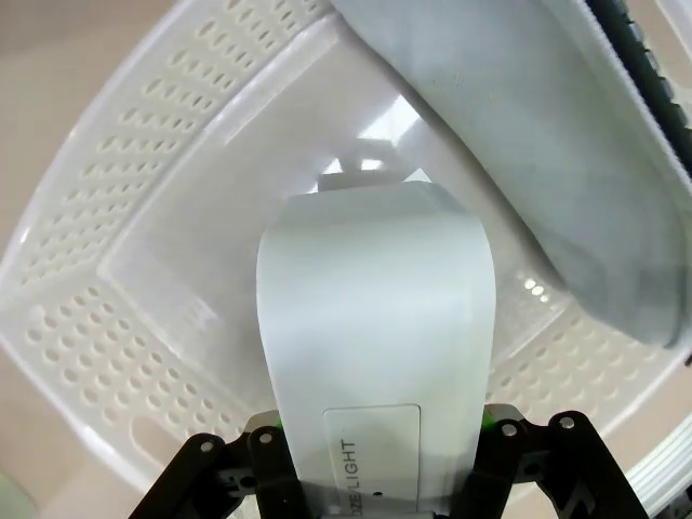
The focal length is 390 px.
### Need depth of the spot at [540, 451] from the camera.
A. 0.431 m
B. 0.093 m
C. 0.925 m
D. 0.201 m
B

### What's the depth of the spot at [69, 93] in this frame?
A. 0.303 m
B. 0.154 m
B

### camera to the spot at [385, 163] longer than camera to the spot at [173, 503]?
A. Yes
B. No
A

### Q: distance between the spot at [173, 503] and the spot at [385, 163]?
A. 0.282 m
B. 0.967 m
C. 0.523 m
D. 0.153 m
D

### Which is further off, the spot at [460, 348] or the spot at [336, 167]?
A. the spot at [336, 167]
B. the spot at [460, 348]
A

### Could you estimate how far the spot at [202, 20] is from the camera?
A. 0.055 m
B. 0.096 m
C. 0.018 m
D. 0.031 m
B

